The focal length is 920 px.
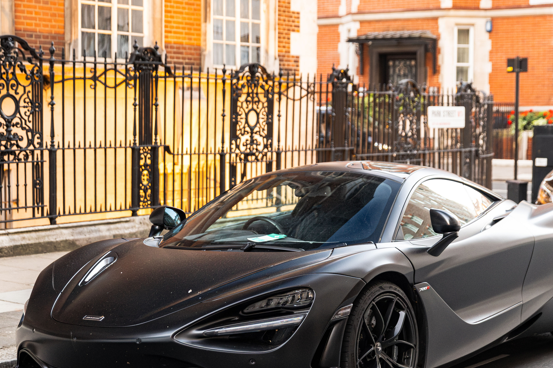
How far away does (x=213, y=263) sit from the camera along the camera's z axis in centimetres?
491

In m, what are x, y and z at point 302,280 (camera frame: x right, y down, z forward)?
(0.13, 0.48, 4.53)

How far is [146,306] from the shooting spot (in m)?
4.56

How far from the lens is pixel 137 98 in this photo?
12.4 metres

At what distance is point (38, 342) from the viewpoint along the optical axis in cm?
473

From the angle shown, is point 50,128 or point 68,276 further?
point 50,128

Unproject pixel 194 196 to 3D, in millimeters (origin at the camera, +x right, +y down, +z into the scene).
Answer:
(-1253, 200, 14154)

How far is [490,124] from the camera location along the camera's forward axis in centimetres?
1895

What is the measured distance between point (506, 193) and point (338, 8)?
1766 centimetres

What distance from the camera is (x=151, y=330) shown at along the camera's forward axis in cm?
438

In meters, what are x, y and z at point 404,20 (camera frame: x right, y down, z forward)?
(4.60, -5.91, 33.46)

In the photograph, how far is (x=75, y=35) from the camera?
13.6 meters

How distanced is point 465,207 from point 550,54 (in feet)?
92.1

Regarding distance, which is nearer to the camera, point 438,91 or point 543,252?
point 543,252

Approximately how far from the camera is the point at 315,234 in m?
5.21

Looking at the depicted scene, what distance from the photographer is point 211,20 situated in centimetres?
1562

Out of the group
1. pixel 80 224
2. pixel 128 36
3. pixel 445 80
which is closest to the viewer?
pixel 80 224

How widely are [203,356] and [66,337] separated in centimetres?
75

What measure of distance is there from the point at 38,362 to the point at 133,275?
66 cm

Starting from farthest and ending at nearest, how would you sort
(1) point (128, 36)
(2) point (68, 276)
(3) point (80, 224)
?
(1) point (128, 36) > (3) point (80, 224) > (2) point (68, 276)

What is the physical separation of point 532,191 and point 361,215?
36.3 feet

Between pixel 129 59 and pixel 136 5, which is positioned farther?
pixel 136 5

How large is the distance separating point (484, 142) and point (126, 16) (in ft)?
27.5
